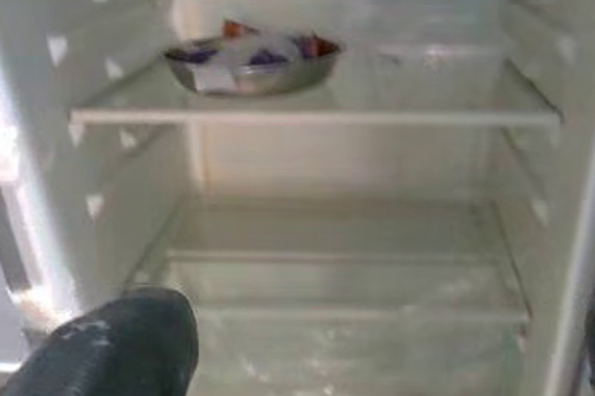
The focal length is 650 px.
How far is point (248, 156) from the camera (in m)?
0.770
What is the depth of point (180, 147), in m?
0.743
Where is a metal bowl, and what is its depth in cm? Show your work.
Location: (255, 59)
Edges: (166, 58), (336, 58)
Size in pixels = 336 - 166 = 170 px
Real size ~ 13.7 cm
Depth = focal length * real size / size in pixels = 650 * 13.7 / 170 = 52.4 cm
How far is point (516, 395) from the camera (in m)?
0.592
